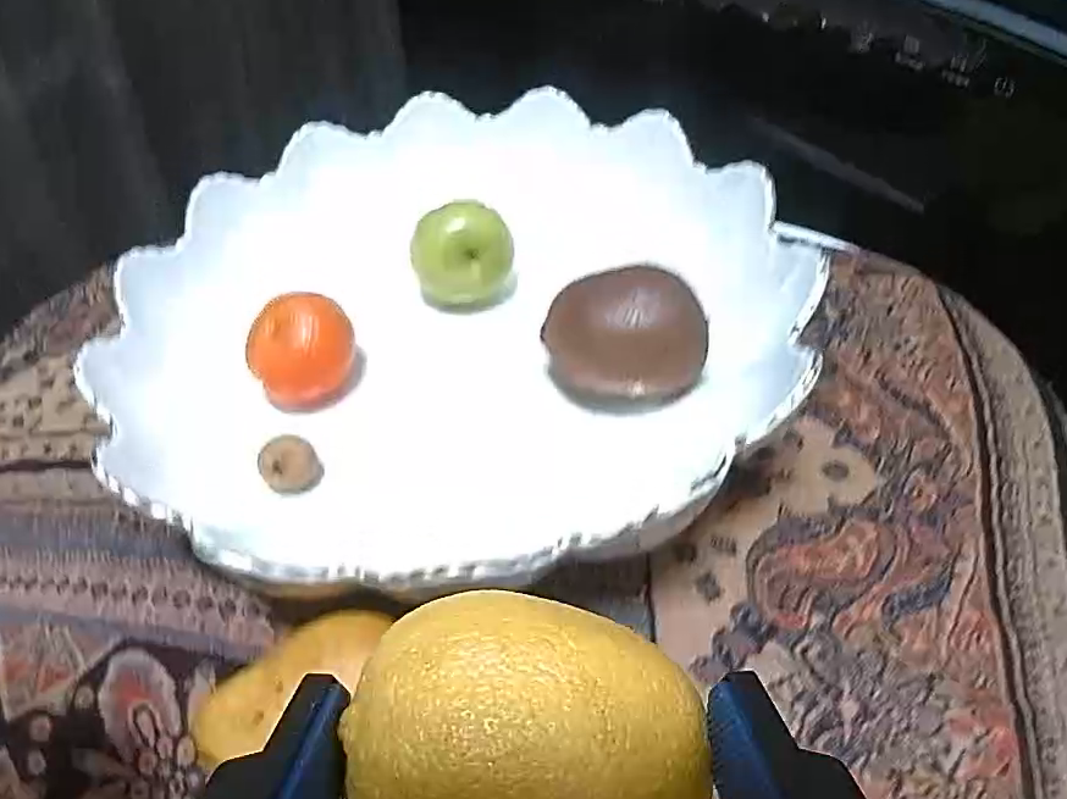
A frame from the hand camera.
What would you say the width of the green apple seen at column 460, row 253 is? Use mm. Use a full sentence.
The width of the green apple seen at column 460, row 253 is 45 mm.

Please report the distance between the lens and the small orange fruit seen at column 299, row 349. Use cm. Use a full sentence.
The camera sees the small orange fruit seen at column 299, row 349 at a depth of 28.7 cm.

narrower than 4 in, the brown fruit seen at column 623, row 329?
Yep.

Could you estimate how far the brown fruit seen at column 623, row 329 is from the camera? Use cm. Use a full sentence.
The brown fruit seen at column 623, row 329 lies at roughly 26.8 cm from the camera.

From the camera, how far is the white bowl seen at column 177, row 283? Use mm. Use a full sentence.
The distance from the camera to the white bowl seen at column 177, row 283 is 301 mm.

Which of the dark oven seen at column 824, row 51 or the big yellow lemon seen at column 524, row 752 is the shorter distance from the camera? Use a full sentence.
Of the dark oven seen at column 824, row 51 and the big yellow lemon seen at column 524, row 752, the shallower in depth is the big yellow lemon.

